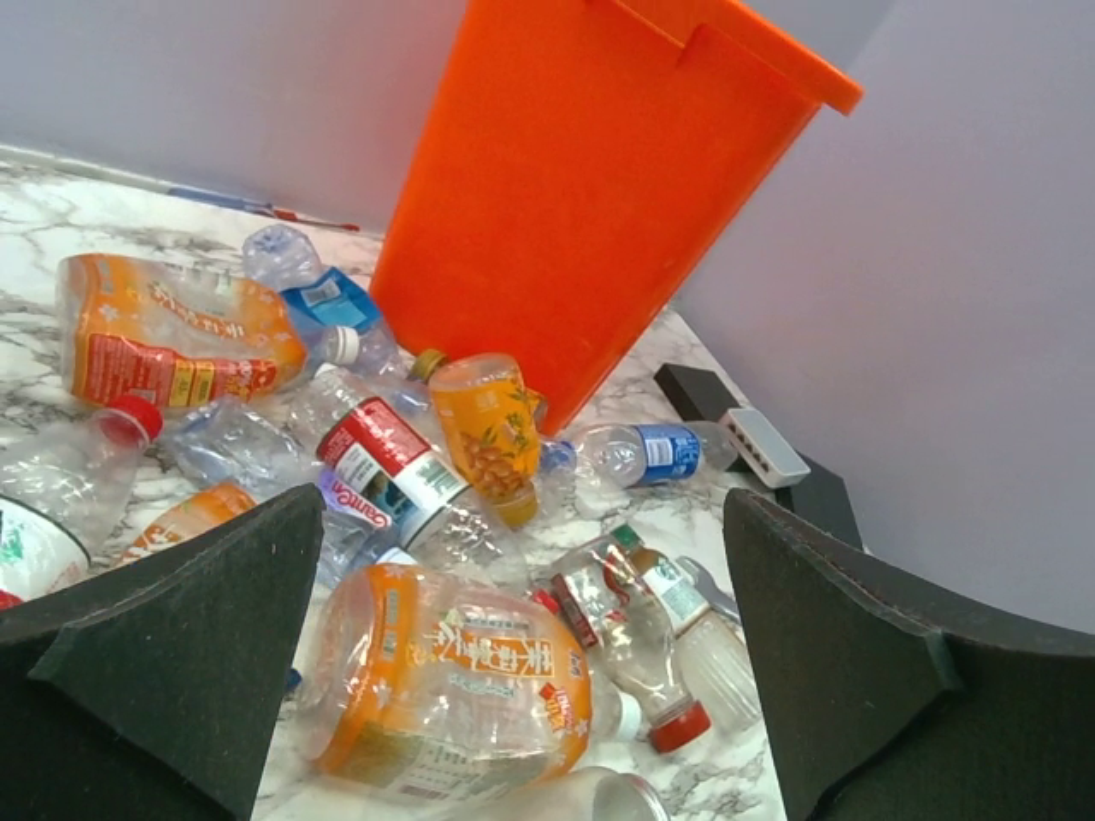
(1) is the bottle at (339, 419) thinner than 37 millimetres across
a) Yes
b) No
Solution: b)
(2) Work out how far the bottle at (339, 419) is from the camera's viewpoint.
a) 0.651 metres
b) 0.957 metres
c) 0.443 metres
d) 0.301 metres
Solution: c)
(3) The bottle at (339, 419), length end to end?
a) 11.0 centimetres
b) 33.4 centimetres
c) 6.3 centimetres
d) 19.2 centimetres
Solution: d)
